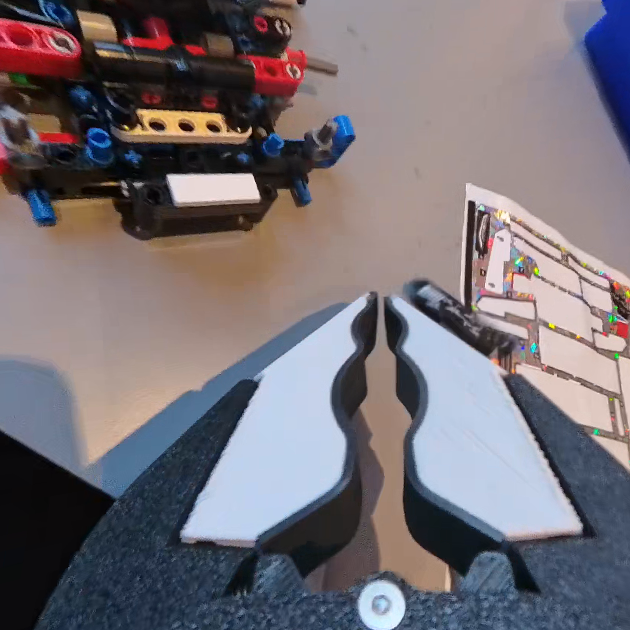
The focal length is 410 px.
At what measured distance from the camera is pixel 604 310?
0.774 ft

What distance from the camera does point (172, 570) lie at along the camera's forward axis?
0.200ft

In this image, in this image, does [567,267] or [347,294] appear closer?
[347,294]

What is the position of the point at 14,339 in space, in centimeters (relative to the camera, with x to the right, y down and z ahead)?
(-7.7, 0.7, 12.3)

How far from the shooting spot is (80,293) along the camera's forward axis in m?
0.132

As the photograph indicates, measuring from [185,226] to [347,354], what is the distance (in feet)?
0.242

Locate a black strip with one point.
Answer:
(452, 318)

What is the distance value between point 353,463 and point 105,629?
0.132 ft

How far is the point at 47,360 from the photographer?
4.91 inches

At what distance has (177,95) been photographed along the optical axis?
0.133m

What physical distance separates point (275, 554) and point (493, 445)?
0.043m

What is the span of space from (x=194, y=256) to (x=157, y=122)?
40 mm

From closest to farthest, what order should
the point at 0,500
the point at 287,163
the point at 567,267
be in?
the point at 0,500 < the point at 287,163 < the point at 567,267

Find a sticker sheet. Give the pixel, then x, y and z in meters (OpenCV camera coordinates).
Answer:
(574, 329), at (0.152, 0.008, 0.219)

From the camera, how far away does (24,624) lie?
0.489 feet

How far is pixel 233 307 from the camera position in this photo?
0.148 metres

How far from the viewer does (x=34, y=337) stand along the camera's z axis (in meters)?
0.125

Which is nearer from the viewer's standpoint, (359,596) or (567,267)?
(359,596)

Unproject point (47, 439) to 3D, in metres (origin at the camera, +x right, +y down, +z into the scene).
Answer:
(-0.068, 0.033, 0.119)
